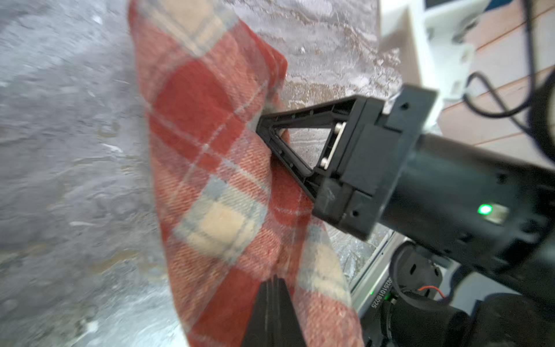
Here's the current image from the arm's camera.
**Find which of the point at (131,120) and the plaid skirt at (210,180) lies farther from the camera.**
The point at (131,120).

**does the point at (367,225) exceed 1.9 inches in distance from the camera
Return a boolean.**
True

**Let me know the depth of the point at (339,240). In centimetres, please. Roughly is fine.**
Around 22 centimetres.

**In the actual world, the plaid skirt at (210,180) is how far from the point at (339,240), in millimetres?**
Around 168 millimetres.

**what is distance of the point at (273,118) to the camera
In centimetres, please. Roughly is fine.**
Around 15 centimetres.

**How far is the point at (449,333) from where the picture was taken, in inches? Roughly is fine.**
Around 7 inches.

